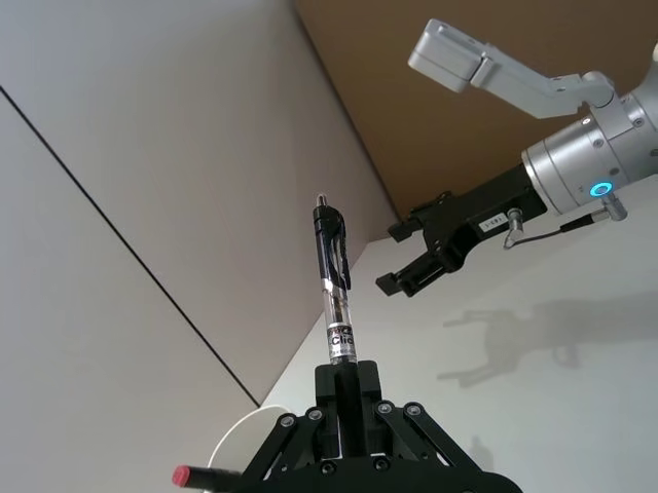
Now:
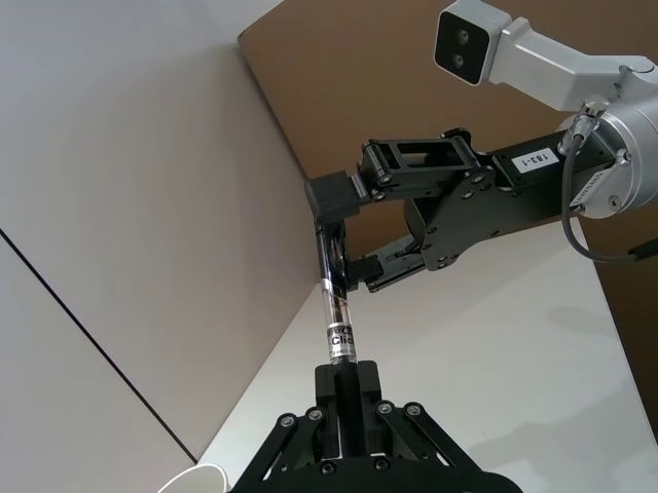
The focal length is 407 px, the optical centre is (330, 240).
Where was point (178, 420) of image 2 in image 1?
[242, 366]
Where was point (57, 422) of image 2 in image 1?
[139, 362]
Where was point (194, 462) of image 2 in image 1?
[257, 406]
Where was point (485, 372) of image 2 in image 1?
[548, 331]
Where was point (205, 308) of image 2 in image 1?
[263, 264]
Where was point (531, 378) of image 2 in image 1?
[597, 338]
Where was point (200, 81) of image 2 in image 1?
[254, 37]
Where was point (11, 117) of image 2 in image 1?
[85, 79]
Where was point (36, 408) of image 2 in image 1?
[121, 348]
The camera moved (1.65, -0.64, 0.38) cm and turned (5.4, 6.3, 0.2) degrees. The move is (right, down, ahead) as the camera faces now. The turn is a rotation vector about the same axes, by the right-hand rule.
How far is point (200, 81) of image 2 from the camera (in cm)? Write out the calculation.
In image 1: (254, 37)
Lens distortion: small
Without the rotation = (254, 37) rotated by (-5.4, -6.3, -0.2) degrees = (210, 79)
Parallax in x = 210 - 200 = 10 px
Pixels from centre = 210 - 330 = -120 px
Depth = (focal length * move right - pixels from centre * move ahead) / parallax = (407 * 1.65 - (-120) * 0.38) / 10 = (671.55 - (-45.6)) / 10 = 717.15 / 10 = 71.7 cm
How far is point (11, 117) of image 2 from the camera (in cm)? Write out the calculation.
In image 1: (85, 79)
Lens distortion: small
Without the rotation = (85, 79) rotated by (-5.4, -6.3, -0.2) degrees = (29, 113)
Parallax in x = 29 - 11 = 18 px
Pixels from centre = 29 - 330 = -301 px
Depth = (focal length * move right - pixels from centre * move ahead) / parallax = (407 * 1.65 - (-301) * 0.38) / 18 = (671.55 - (-114.38)) / 18 = 785.93 / 18 = 43.7 cm
